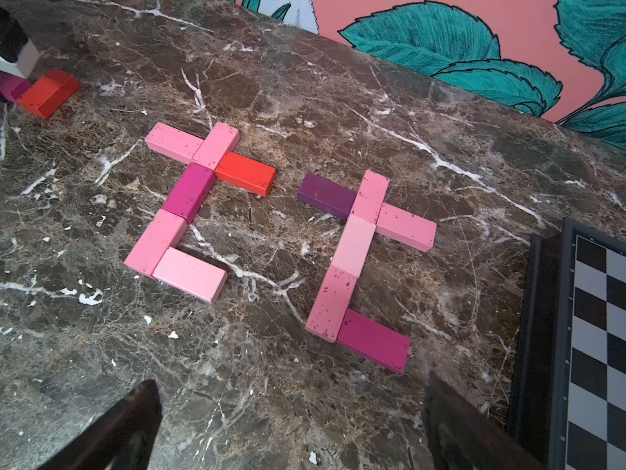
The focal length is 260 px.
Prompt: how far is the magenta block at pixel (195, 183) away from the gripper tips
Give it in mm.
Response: 236

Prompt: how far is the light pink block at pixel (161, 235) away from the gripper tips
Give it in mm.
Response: 210

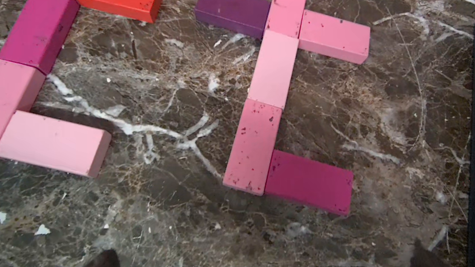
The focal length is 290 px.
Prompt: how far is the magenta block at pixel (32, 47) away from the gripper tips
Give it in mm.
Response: 218

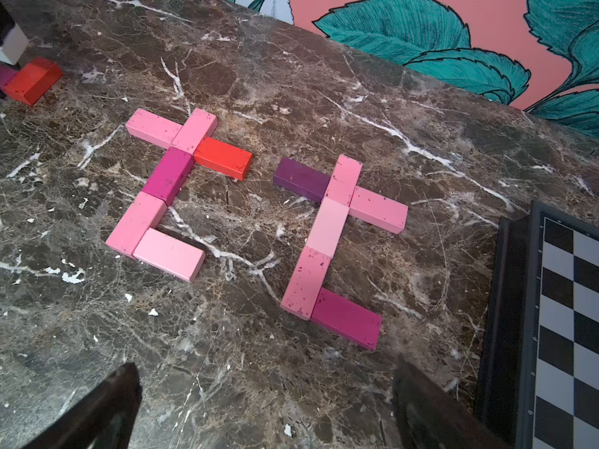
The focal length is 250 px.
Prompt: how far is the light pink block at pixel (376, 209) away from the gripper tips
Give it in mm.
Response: 227

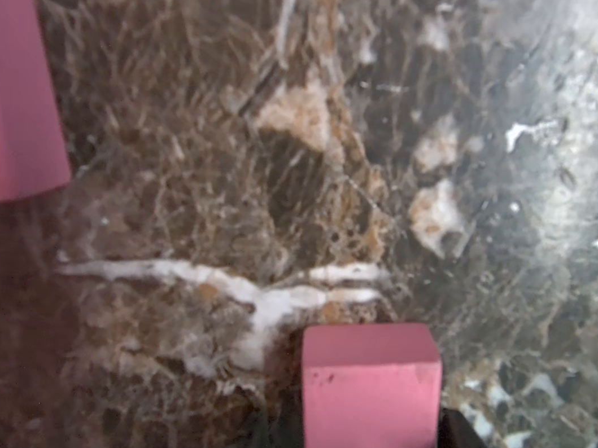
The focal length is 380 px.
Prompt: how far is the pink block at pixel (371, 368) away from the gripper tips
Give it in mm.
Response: 31

